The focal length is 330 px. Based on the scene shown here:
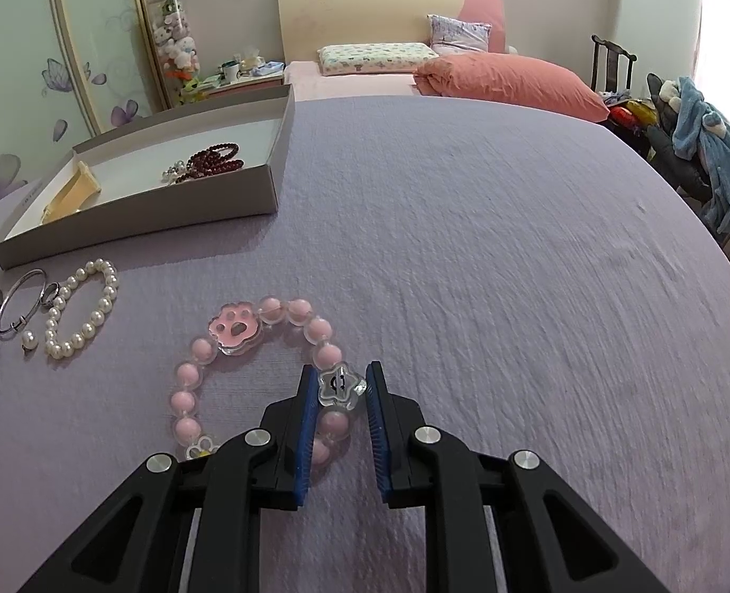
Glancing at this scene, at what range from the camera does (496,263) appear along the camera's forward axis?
0.560 ft

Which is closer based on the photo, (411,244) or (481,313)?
(481,313)

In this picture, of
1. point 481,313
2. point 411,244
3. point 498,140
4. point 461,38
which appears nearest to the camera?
point 481,313

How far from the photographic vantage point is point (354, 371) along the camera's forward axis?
131 millimetres

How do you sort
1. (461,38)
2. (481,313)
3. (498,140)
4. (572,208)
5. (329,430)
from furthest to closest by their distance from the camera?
(461,38) → (498,140) → (572,208) → (481,313) → (329,430)

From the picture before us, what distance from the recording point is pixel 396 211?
19.8 cm

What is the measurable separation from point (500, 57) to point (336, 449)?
137.2 centimetres

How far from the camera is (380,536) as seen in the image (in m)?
0.09

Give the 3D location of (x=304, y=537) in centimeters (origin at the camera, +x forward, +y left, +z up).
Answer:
(9.0, 2.0, -8.4)

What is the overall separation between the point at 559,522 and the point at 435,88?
4.698ft

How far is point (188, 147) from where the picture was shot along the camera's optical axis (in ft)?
0.91

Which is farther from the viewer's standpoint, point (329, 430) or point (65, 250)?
point (65, 250)

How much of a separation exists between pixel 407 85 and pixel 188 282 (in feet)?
4.92

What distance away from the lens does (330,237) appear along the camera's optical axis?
183 millimetres

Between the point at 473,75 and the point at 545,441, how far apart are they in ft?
3.69

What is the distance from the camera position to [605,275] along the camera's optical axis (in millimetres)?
166

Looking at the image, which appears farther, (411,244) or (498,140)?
(498,140)

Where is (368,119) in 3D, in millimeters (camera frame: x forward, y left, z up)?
(299, -6, 180)

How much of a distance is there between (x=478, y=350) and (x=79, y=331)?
0.727ft

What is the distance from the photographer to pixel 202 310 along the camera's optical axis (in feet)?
0.49

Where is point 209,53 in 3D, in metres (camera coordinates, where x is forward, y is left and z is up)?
(1.489, 0.969, 1.577)

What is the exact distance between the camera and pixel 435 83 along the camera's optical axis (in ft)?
3.72
